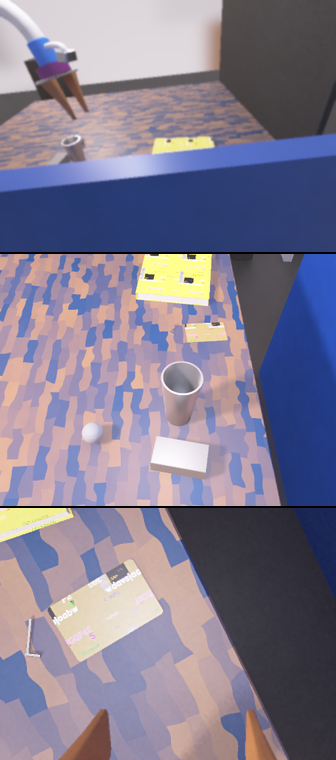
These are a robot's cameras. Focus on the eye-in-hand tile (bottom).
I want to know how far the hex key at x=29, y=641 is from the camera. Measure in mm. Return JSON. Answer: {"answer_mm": 419}
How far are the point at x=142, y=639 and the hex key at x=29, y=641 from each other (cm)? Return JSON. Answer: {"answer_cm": 9.6}
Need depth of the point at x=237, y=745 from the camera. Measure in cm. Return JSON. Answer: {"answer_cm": 40.9}
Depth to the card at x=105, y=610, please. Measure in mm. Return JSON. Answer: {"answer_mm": 416}
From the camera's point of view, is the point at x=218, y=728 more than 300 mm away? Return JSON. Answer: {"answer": true}
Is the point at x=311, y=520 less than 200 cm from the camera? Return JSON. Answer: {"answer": true}
